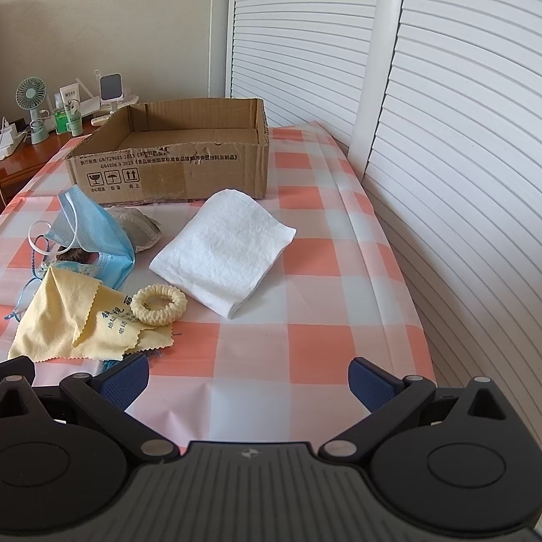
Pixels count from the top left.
Query: If something struck the blue face mask seen at <83, 224> on its right as seen in the photo, would the blue face mask seen at <83, 224> move toward the edge or the middle of the frame?
Result: the edge
Query: Which side of the blue face mask seen at <83, 224> do I nudge, right or left, so it ends up closer to the middle of the image?
Result: left
Query: Would a person facing the camera need to reach to their left to get the cardboard box seen at <177, 149>?
Result: no
